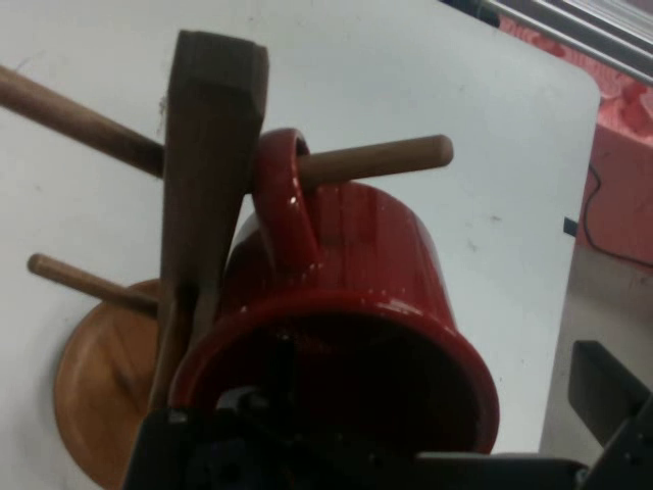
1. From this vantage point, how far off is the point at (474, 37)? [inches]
26.3 inches
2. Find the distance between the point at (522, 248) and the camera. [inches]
21.8 inches
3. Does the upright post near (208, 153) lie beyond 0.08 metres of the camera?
Yes
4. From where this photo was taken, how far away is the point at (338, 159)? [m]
0.163 metres
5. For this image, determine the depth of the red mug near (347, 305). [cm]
15.8 centimetres
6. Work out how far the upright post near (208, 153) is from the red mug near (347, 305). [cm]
5.2 centimetres
